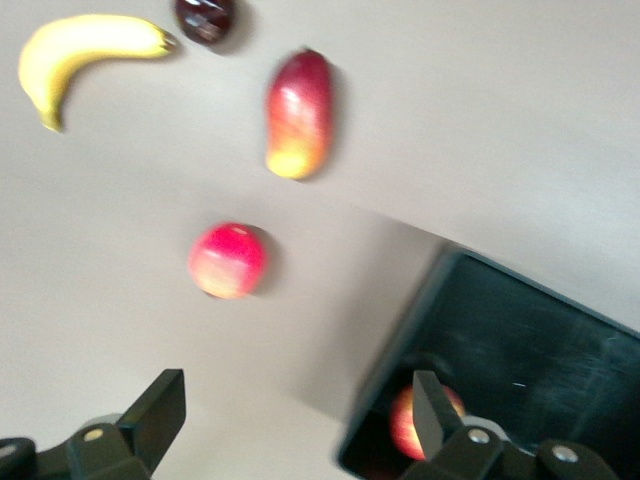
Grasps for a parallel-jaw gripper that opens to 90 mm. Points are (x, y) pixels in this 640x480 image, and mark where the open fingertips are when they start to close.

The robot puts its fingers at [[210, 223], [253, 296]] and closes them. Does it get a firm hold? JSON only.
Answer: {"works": true}

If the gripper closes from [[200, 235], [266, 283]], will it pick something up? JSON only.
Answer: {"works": true}

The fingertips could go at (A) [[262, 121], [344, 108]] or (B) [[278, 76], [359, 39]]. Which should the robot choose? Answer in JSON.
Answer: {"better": "A", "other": "slips"}

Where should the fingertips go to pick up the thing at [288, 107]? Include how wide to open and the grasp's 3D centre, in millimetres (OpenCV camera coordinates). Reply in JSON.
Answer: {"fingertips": [[260, 116], [344, 116]], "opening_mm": 85, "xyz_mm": [-22, -127, 384]}

